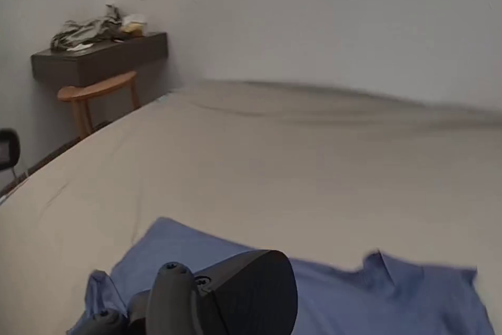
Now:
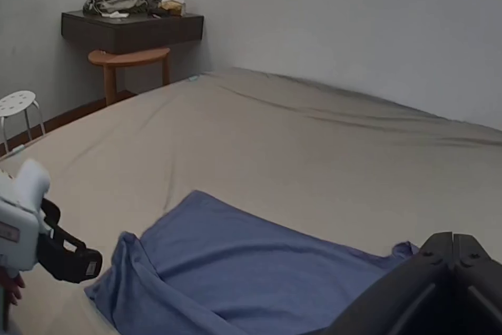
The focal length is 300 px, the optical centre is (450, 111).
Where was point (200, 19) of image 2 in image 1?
[163, 36]
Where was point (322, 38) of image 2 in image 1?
[286, 37]
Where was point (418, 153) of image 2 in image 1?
[394, 145]
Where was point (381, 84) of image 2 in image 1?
[352, 76]
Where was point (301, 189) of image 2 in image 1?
[266, 201]
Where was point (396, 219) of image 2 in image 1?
[369, 223]
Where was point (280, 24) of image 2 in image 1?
[242, 29]
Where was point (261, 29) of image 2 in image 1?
[224, 37]
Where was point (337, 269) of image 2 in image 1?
[305, 289]
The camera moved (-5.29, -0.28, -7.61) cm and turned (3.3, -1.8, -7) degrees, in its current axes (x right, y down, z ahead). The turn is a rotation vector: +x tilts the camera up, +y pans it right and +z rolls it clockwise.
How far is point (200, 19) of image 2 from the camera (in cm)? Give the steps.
In image 1: (163, 36)
Lens distortion: too large to triangulate
Depth by eye ≈ 123.4 cm
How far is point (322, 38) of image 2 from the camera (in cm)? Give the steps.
In image 1: (286, 37)
Lens distortion: too large to triangulate
Depth by eye ≈ 130.6 cm
